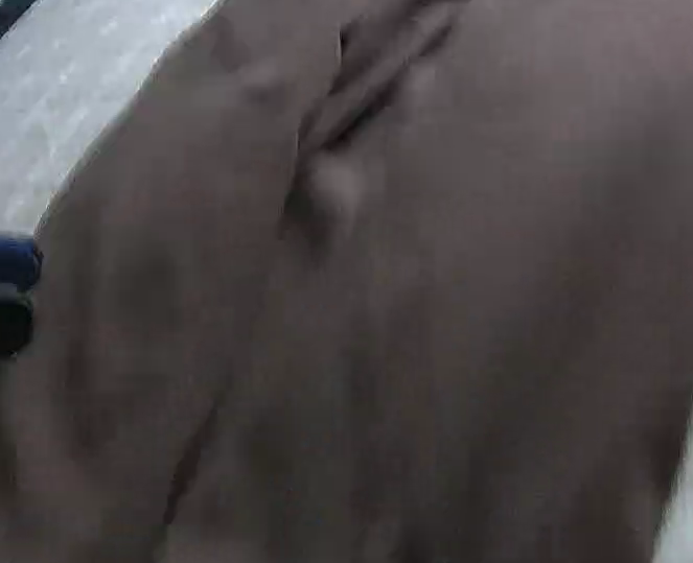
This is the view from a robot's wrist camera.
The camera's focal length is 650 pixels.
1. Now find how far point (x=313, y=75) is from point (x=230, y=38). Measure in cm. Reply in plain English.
Point (x=313, y=75) lies at a distance from point (x=230, y=38) of about 4.0 cm.
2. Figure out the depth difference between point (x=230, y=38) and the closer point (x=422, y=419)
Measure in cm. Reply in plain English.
Taking point (x=422, y=419) as the reference, point (x=230, y=38) is farther away by 8.5 cm.
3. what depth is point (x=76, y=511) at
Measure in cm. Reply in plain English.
Measured from the camera, point (x=76, y=511) is 13.5 cm away.
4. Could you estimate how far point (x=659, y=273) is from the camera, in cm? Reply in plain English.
Along the camera's viewing axis, point (x=659, y=273) is 13.3 cm out.
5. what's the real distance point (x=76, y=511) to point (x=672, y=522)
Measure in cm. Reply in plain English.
Taking depth into account, point (x=76, y=511) and point (x=672, y=522) are 13.6 cm apart.
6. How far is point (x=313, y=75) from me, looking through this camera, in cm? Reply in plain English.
In camera coordinates, point (x=313, y=75) has a depth of 19.5 cm.
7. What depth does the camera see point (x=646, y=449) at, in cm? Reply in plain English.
The z-distance from the camera to point (x=646, y=449) is 11.3 cm.
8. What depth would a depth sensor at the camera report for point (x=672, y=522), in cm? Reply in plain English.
The camera's distance to point (x=672, y=522) comes out to 11.9 cm.
